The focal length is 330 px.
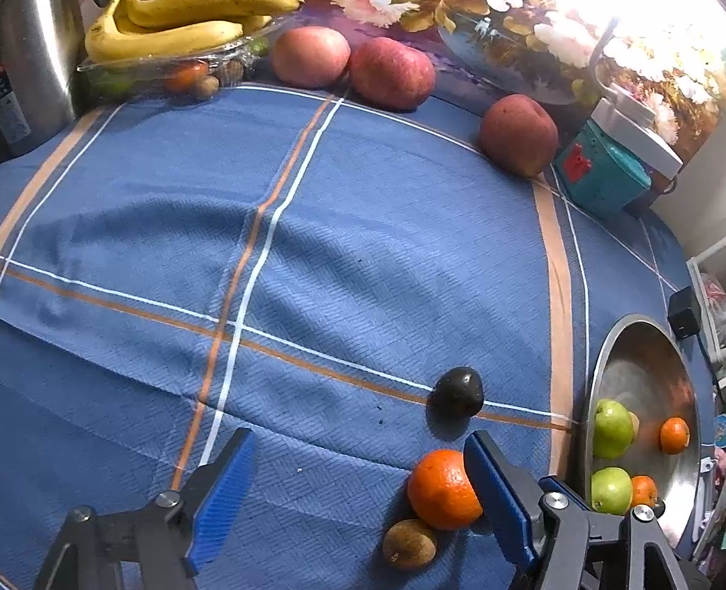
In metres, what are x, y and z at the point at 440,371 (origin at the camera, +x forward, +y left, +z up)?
(0.175, -0.043, -0.041)

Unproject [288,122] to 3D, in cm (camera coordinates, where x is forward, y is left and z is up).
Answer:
(23.5, 5.8, 14.0)

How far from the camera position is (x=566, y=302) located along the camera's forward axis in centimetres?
21.9

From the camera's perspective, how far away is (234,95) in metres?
0.241

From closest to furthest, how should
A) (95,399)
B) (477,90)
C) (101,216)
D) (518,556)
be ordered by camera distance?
(518,556) < (95,399) < (101,216) < (477,90)

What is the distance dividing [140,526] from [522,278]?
243 millimetres

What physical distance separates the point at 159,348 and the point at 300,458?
9.0 centimetres

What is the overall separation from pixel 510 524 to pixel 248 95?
33.0 cm

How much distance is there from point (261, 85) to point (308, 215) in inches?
6.80

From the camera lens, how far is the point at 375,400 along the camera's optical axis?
0.523ft

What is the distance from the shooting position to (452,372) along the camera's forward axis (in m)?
0.164

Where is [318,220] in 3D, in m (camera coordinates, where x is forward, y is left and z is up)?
(0.193, 0.026, 0.045)

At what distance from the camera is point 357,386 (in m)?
0.160

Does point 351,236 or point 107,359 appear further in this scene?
point 351,236

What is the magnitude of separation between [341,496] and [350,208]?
0.167 metres

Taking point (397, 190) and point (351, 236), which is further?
point (397, 190)

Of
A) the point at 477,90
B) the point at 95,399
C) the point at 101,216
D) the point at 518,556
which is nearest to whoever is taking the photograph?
the point at 518,556

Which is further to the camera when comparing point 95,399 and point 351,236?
point 351,236

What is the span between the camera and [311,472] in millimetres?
136

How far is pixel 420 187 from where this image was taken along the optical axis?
230 mm

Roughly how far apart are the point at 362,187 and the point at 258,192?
6.9 cm

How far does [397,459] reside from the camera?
0.487 ft

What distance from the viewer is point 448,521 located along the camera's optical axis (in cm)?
11.6
